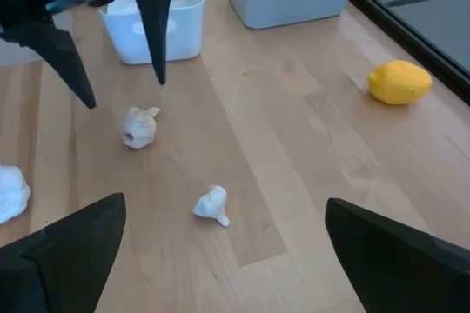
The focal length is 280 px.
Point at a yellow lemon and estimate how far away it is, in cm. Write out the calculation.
Pixel: (399, 79)
Endpoints: (399, 60), (399, 103)
Size in the image = 103 - 60 = 43 px
Real size ~ 5.2 cm
Depth = focal length * real size / size in the image = 280 * 5.2 / 43 = 33.9 cm
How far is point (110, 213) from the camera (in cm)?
8.9
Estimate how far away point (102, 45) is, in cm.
44.9
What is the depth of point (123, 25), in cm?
35.9
